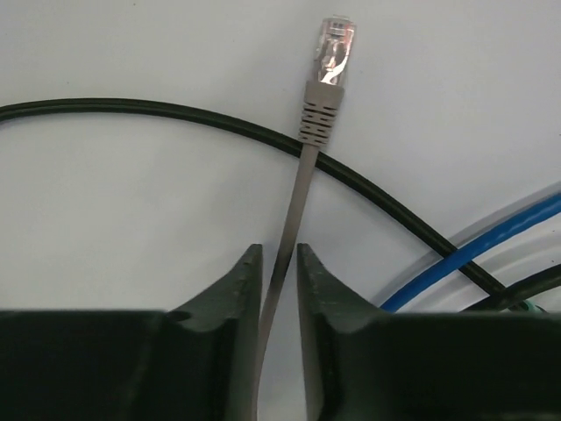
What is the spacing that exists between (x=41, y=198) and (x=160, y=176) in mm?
71

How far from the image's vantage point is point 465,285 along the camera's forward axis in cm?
14.1

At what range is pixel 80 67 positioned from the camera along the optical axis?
14.6cm

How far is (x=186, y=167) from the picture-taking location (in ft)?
0.497

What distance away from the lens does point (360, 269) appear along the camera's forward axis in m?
0.151

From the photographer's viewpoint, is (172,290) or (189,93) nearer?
(189,93)

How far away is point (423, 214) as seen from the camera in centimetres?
13.8

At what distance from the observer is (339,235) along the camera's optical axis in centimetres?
14.7

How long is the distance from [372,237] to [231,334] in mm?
86

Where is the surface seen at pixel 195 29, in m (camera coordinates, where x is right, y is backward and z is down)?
(-0.034, -0.132, -0.071)

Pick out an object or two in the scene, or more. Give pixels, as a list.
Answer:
- round black cable (175, 114)
- blue cable (491, 232)
- grey cable (294, 202)

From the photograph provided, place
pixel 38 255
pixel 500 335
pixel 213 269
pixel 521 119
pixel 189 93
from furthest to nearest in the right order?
pixel 38 255 → pixel 213 269 → pixel 189 93 → pixel 521 119 → pixel 500 335

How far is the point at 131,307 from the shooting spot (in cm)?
18.7

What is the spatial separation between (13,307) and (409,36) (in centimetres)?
25.7

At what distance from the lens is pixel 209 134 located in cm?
14.4

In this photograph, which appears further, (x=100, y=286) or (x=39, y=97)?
(x=100, y=286)

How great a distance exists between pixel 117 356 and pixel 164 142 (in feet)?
0.429

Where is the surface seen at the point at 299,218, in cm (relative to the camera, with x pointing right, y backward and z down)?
(0.7, -14.2, 0.2)
